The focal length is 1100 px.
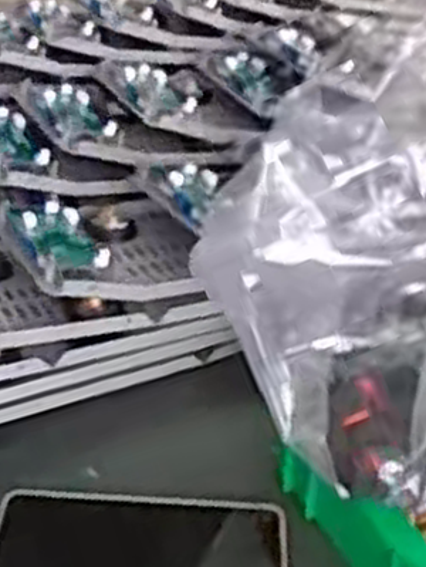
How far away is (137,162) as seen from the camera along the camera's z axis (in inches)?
31.60

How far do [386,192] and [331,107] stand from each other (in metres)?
0.344

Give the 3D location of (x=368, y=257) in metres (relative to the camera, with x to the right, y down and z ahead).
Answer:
(0.077, -0.013, 0.552)

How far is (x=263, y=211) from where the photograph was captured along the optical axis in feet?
1.800

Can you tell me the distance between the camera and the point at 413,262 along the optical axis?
0.550 m

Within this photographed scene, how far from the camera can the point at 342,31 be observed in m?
1.003

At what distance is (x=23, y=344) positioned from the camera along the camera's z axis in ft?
2.174

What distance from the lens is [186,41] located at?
944 mm

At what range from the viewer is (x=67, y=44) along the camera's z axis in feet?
2.985

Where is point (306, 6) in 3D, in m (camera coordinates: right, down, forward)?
(0.090, -0.265, 1.038)

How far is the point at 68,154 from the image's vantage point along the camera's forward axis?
2.606ft

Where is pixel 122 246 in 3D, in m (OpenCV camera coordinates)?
(-0.063, -0.026, 0.774)

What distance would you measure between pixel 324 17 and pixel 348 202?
510 millimetres

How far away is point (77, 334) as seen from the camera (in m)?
0.678

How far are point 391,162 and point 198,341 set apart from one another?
226mm

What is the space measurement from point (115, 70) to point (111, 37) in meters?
0.046

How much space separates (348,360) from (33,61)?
0.454 meters
